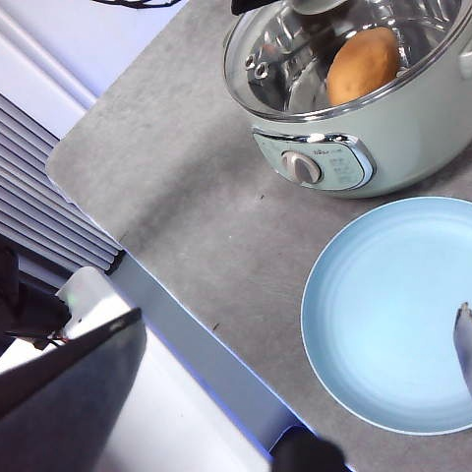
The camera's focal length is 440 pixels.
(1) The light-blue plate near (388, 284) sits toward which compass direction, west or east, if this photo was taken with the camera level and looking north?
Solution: East
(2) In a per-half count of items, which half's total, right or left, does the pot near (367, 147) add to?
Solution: Right
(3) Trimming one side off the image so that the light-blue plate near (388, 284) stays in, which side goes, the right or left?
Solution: Left
